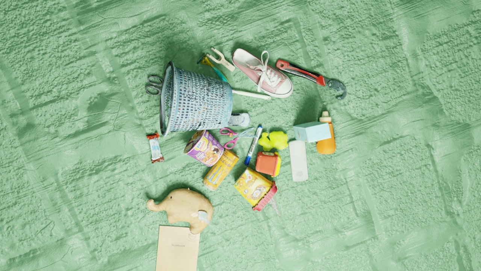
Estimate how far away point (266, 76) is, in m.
1.087
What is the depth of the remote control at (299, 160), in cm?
122.5
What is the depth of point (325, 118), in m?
1.168
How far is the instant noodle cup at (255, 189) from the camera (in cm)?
118.6
